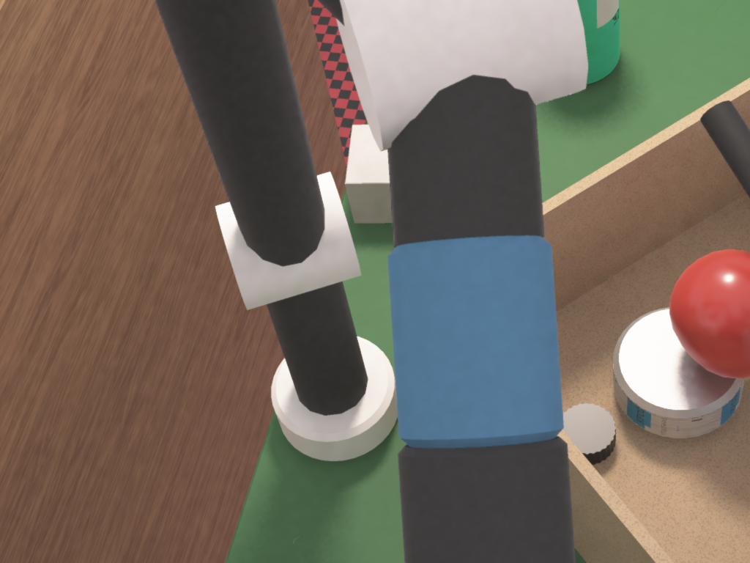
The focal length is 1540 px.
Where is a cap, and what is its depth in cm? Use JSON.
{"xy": [590, 431], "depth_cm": 100.3}
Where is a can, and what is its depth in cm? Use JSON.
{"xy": [669, 382], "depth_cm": 99.4}
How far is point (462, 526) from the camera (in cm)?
47.4
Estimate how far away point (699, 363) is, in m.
0.966
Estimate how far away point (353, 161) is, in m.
1.118
